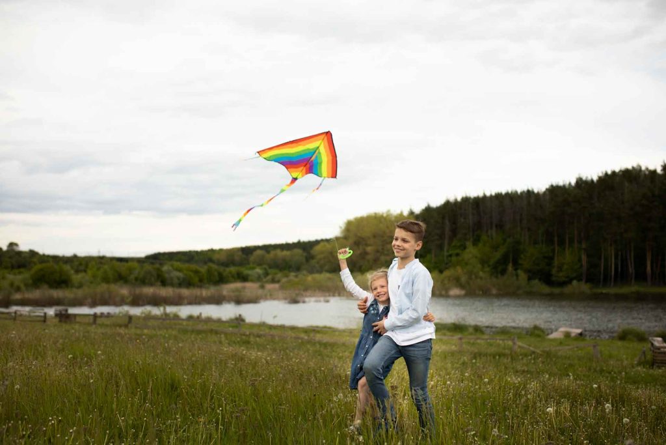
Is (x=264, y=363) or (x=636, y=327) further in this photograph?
(x=636, y=327)

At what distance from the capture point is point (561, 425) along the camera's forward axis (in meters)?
5.14

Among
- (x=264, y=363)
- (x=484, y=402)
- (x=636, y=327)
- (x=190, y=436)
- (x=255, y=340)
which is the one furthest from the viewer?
(x=636, y=327)

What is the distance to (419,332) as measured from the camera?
5031 mm

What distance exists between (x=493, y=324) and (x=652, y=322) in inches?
448

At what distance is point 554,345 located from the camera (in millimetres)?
26016

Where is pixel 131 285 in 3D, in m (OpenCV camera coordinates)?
(-23.83, 7.47, 63.38)

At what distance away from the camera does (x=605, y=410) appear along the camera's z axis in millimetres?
5727

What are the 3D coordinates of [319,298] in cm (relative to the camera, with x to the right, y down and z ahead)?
(-174, 987, 7006)

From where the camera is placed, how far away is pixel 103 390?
554 centimetres

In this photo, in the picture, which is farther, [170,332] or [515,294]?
[515,294]

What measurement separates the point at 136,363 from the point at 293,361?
266 cm

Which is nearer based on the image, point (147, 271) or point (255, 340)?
point (255, 340)

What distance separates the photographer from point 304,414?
5285 millimetres

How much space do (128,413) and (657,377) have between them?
527 inches

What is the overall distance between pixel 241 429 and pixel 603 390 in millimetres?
5887

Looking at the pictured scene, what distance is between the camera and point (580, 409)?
619cm

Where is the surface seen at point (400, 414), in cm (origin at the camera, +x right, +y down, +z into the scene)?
(66, 185, 518)

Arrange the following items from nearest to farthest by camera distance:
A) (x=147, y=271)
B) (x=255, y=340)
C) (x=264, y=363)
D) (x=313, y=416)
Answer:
(x=313, y=416) → (x=264, y=363) → (x=255, y=340) → (x=147, y=271)

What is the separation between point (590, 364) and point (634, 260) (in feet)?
237

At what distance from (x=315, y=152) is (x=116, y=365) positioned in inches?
148

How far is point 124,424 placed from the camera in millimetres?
4770

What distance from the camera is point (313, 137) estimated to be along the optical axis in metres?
6.50
